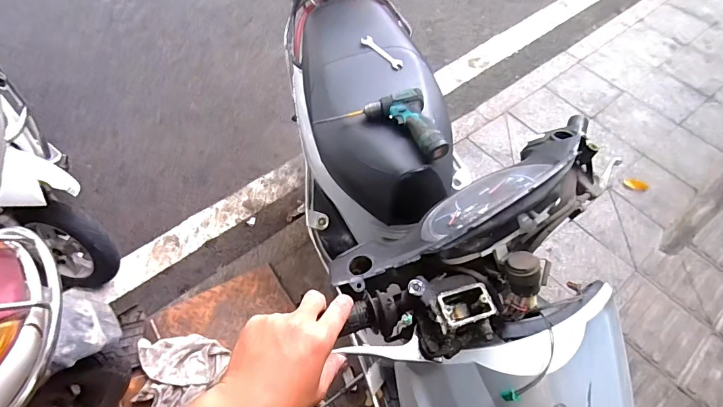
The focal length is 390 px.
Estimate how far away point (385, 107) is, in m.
0.906
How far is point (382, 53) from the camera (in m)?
1.038
